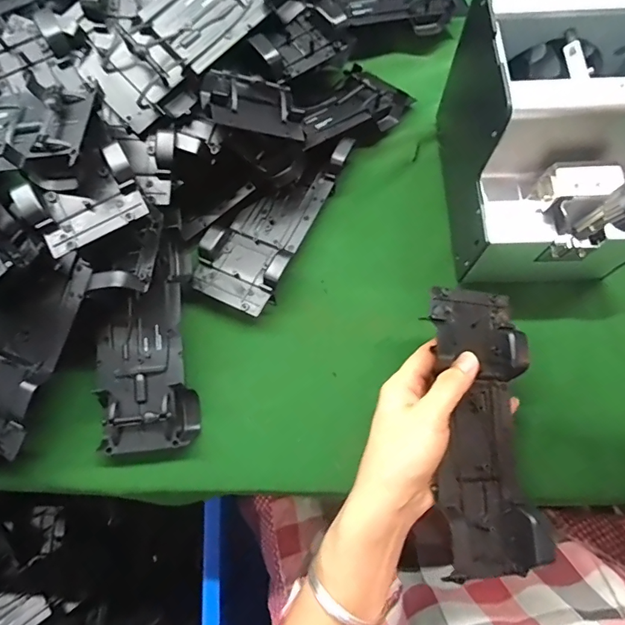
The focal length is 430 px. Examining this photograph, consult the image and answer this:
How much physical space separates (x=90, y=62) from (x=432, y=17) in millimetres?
331

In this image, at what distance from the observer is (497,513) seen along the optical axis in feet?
0.979

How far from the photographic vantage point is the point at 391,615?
41.2 cm

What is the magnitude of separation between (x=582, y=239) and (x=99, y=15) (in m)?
0.420

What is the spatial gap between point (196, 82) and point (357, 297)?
0.728 feet

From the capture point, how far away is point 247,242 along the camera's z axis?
38.6 centimetres

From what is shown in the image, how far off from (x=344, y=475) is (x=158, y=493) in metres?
0.150

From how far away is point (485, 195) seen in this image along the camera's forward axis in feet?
1.064

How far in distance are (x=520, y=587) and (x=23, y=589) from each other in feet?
1.905

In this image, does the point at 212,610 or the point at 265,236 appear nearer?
the point at 265,236

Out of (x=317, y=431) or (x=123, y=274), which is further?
(x=317, y=431)

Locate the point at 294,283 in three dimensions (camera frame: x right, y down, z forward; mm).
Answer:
(-16, -26, 387)

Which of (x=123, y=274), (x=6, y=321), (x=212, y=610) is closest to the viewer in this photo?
(x=123, y=274)

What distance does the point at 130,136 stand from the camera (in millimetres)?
350

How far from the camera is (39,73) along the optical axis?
0.345 metres

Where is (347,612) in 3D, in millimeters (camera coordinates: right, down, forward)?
(22, 188, 273)

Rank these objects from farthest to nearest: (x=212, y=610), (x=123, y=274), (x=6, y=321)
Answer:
1. (x=212, y=610)
2. (x=6, y=321)
3. (x=123, y=274)

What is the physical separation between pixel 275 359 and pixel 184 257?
0.119 meters

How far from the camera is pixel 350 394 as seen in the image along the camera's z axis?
35.9 cm

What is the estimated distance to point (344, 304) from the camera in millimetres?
384

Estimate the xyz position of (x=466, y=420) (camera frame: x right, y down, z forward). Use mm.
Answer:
(111, 78, 312)

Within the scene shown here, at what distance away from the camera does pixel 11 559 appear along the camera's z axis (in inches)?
22.75
